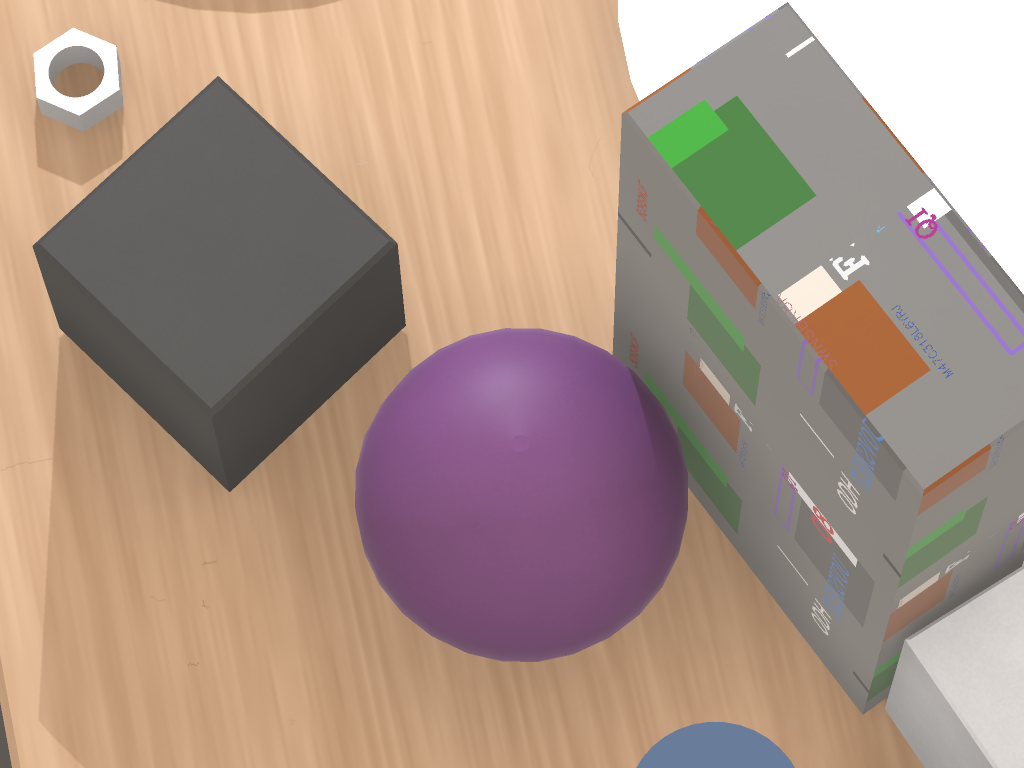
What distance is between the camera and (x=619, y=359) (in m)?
0.94

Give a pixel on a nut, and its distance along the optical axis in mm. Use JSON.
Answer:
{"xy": [66, 56], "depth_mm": 992}

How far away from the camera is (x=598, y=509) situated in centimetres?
89.2

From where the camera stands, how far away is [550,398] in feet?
2.94

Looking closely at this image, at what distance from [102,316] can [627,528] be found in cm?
12.4

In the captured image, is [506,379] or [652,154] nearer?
[652,154]

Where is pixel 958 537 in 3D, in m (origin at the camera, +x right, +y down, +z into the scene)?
(0.089, 0.030, 0.844)

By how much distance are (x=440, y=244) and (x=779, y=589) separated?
0.12 m

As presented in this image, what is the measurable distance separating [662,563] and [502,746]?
0.06m

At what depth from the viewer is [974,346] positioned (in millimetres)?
798

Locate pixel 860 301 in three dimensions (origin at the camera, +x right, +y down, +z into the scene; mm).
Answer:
(66, -16, 802)

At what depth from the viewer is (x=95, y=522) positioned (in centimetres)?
96.2

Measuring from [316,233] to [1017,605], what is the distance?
0.561 feet

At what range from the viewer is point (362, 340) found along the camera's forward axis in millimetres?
956

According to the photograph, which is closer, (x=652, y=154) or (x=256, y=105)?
(x=652, y=154)

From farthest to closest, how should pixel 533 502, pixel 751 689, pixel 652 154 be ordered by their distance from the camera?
pixel 751 689 → pixel 533 502 → pixel 652 154

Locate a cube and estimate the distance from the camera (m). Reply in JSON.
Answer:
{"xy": [223, 282], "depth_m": 0.920}

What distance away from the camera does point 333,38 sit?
1.00 metres

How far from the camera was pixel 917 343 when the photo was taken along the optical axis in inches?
31.45
